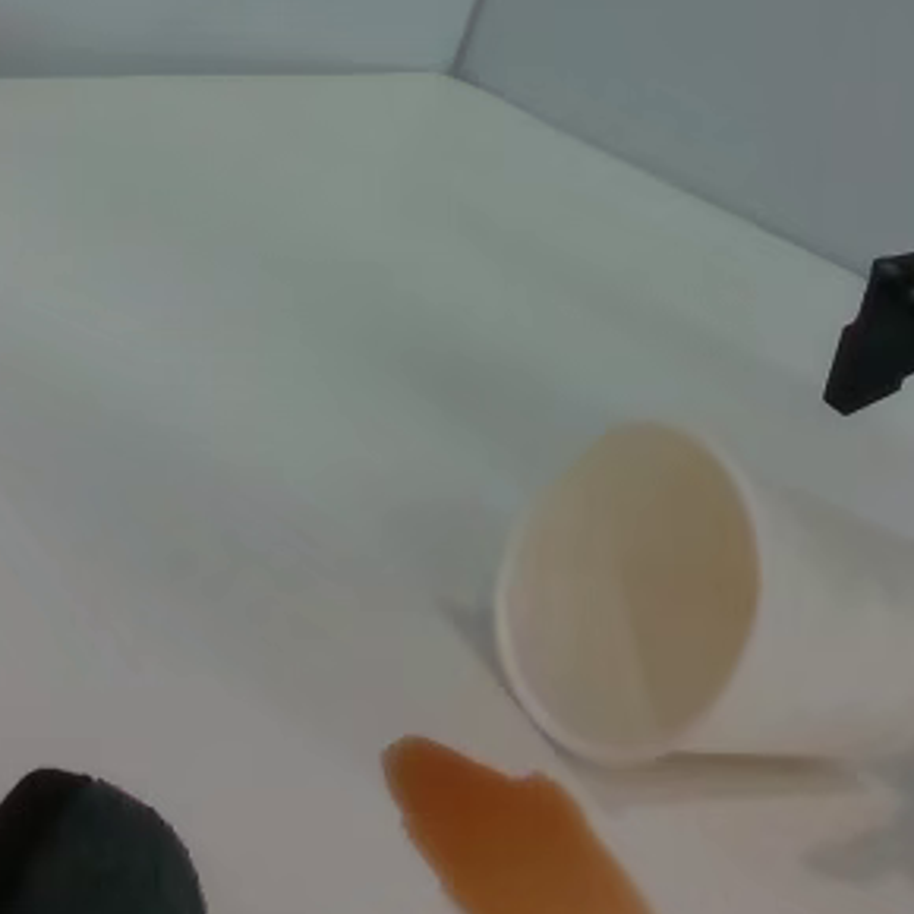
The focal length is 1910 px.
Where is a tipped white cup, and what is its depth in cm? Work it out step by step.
Position in the image: (717, 606)
Opposite edges: (658, 765), (792, 494)
Apparent span = √((792 − 658)² + (765 − 494)²) = 302 px
Real span ≈ 6.3 cm
Depth = focal length × real span ÷ apparent span = 1910 × 6.3 ÷ 302 = 39.8 cm
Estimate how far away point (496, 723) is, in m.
0.403
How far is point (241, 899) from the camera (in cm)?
31.8
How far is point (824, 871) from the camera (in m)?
0.397
